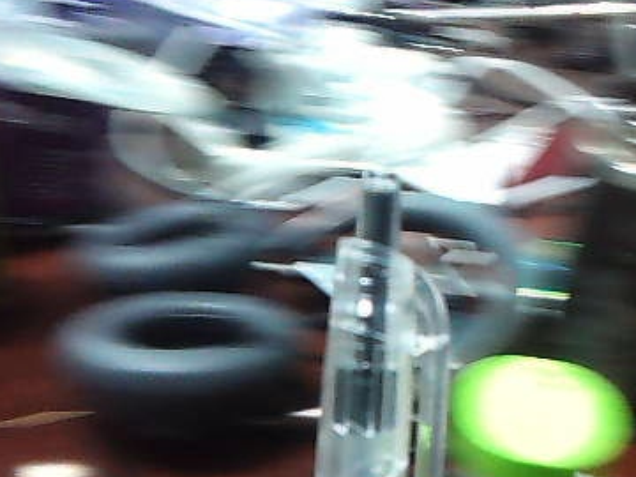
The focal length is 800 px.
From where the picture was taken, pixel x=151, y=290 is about 39 centimeters away.
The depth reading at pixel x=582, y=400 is 27 centimeters.
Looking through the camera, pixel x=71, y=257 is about 50 centimeters away.
